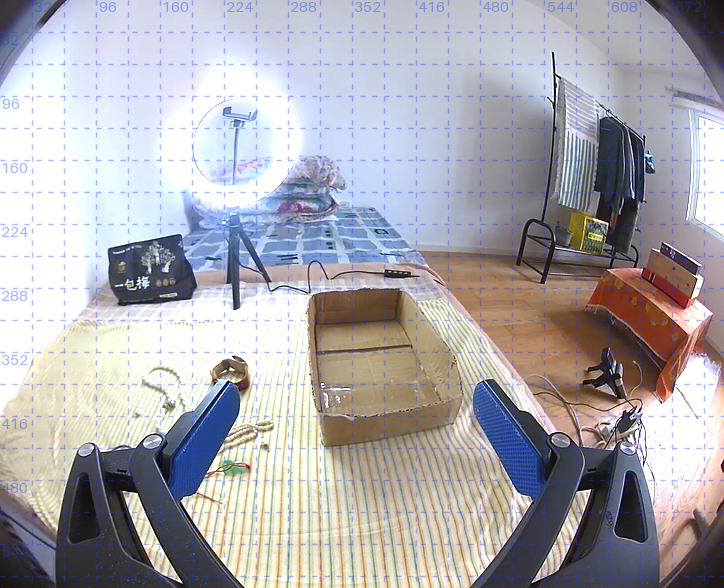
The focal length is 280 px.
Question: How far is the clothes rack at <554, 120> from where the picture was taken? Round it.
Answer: It's about 1.18 metres away.

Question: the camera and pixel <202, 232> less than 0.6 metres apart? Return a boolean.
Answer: False

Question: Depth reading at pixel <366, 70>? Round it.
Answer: Around 1.29 metres.

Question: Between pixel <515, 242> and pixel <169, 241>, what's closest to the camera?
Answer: Should be pixel <169, 241>.

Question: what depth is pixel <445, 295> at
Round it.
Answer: About 0.64 metres from the camera.

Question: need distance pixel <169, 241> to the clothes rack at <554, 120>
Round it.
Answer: Somewhere around 2.11 metres.

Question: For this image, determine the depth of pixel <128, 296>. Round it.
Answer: Pixel <128, 296> sits about 0.52 metres away.

